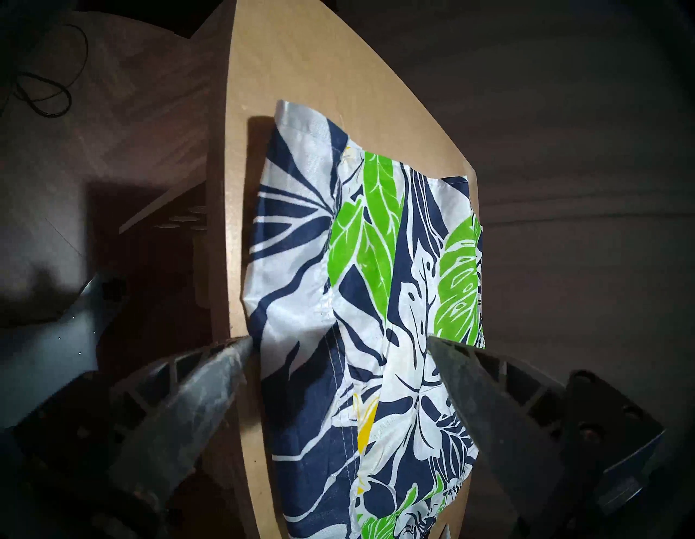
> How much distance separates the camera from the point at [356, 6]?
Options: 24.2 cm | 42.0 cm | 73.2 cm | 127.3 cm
127.3 cm
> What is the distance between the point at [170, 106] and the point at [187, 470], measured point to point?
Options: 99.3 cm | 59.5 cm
99.3 cm
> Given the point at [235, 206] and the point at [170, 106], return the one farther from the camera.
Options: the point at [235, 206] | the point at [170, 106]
the point at [170, 106]
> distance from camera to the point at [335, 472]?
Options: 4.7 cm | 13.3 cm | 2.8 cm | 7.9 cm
13.3 cm
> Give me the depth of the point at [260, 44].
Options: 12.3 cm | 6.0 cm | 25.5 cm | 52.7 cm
12.3 cm
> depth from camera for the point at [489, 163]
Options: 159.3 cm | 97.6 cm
97.6 cm
